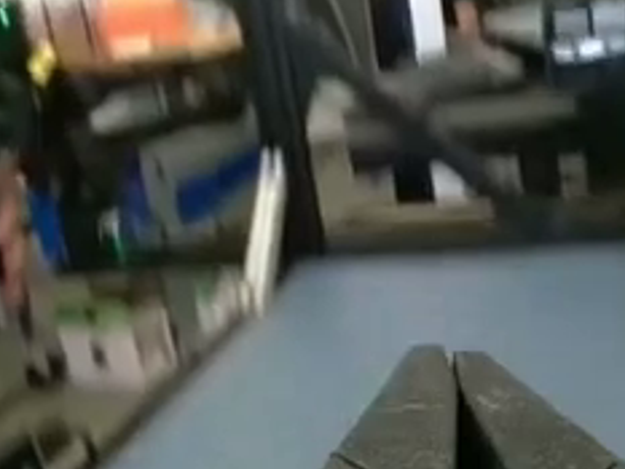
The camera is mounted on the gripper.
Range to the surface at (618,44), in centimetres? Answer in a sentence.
The surface at (618,44) has a depth from the camera of 56.7 centimetres.
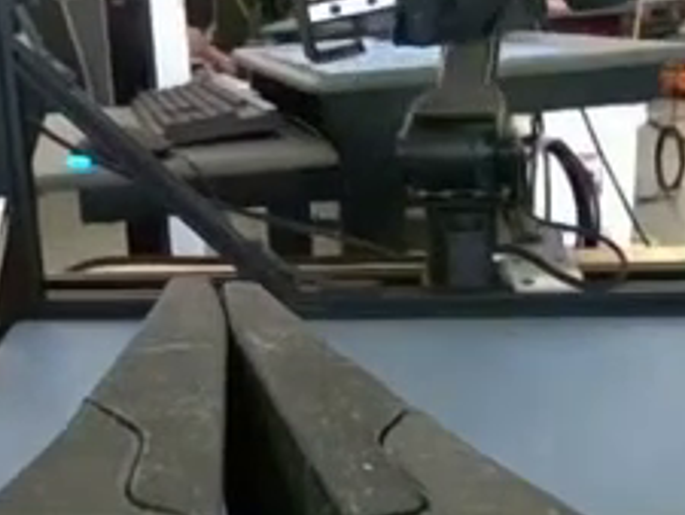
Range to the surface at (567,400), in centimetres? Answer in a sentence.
The surface at (567,400) has a depth from the camera of 66.3 centimetres.
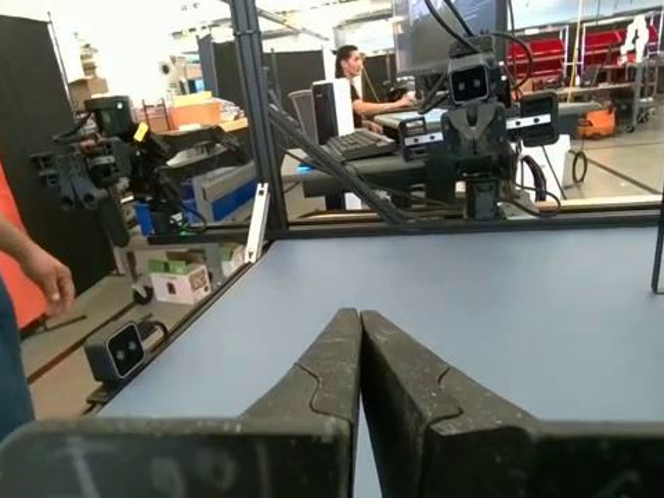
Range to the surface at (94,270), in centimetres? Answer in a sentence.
The surface at (94,270) has a depth from the camera of 323.7 centimetres.
